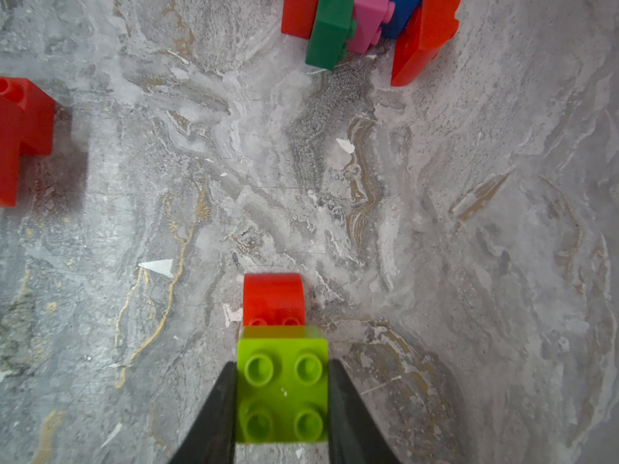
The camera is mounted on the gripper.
From the camera's viewpoint, the closer of the lime brick at (282, 384) and pixel (177, 330) is the lime brick at (282, 384).
The estimated depth of pixel (248, 84) from the camera is 0.161 m.
Comparing pixel (403, 332) with the red brick at (272, 297), the nearer to the camera is the red brick at (272, 297).
Depth-wise, pixel (493, 22) exceeds pixel (395, 287) by 0.036 m.
The distance between the camera and pixel (259, 369) comes out to 0.086 m.
In this image, the depth of pixel (513, 442) is roughly 0.171 m.
